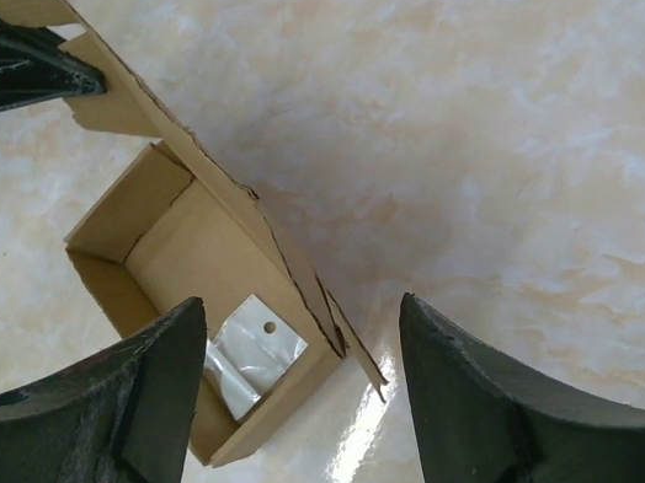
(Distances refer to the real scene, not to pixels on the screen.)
Prompt: How long would a straight line from pixel x=533, y=436 to pixel x=188, y=328 be?
Response: They're about 0.088 meters apart.

Prompt: how much further is pixel x=613, y=129 than pixel x=533, y=436 from the cam
Response: Around 0.209 meters, I think.

Prompt: Need depth of pixel x=102, y=257 from the camera.
Response: Roughly 0.348 meters.

Prompt: Estimate the camera's range to pixel x=352, y=261.
Response: About 0.304 meters from the camera.

Prompt: How far into the scene is pixel x=188, y=328, counting from the camera?
Response: The camera is 0.125 meters from pixel x=188, y=328.

